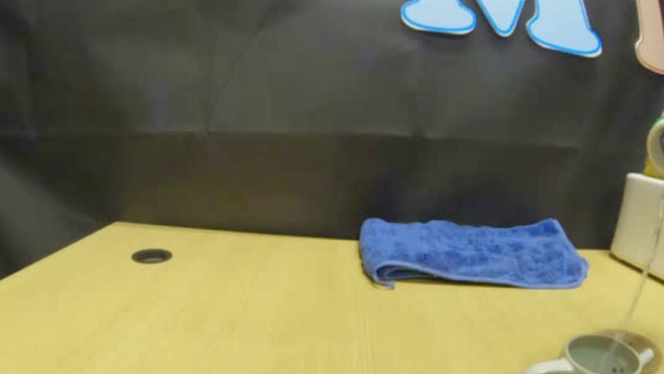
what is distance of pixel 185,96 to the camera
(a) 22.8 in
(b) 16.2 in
a
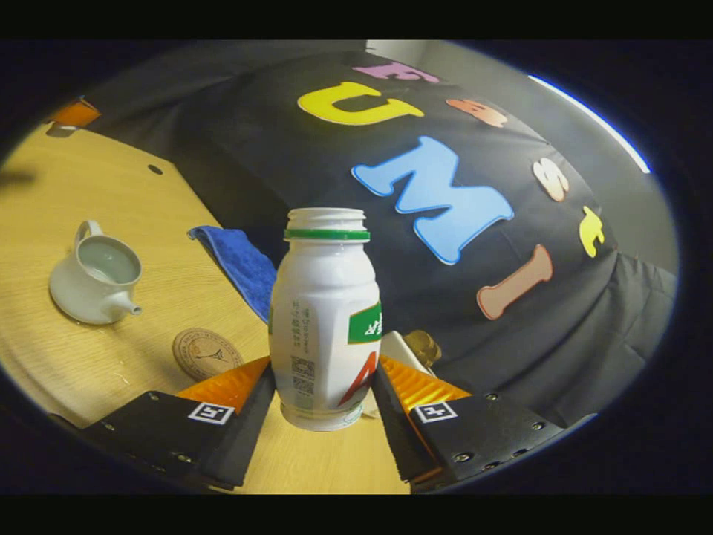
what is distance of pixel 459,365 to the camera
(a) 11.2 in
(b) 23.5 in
b
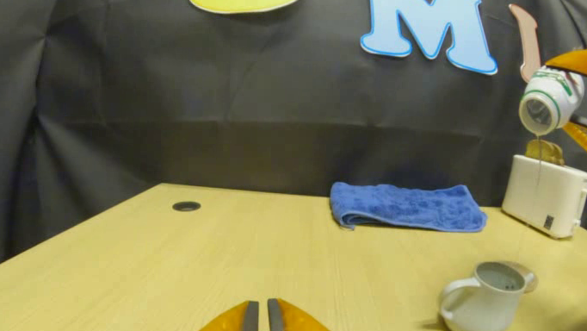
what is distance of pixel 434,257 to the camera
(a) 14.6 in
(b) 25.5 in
a
